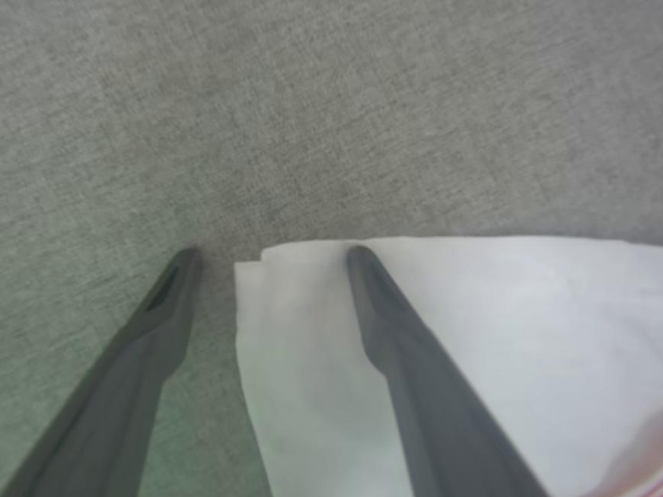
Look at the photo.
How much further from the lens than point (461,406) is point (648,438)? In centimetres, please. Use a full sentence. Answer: Along the optical axis, point (648,438) is offset behind point (461,406) by 6.0 cm.
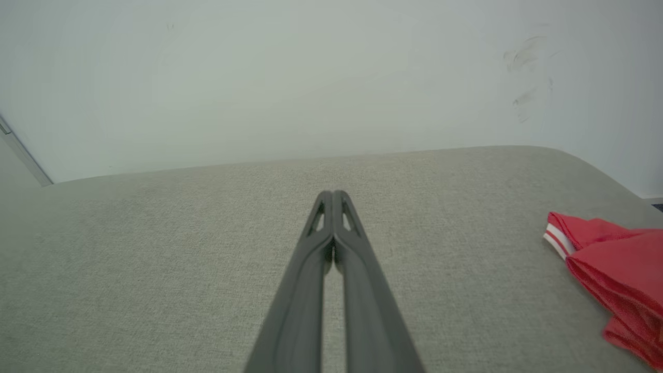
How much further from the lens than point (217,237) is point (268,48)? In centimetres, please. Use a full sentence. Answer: Along the optical axis, point (268,48) is offset behind point (217,237) by 24.7 cm.
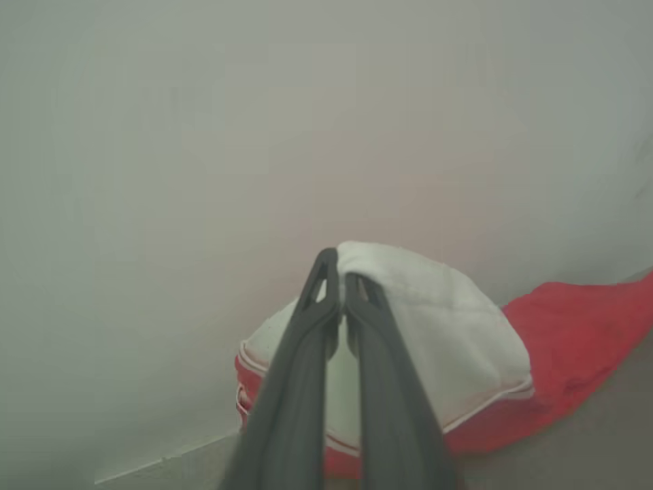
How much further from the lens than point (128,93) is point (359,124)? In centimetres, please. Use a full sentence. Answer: Along the optical axis, point (359,124) is offset behind point (128,93) by 5.4 cm.
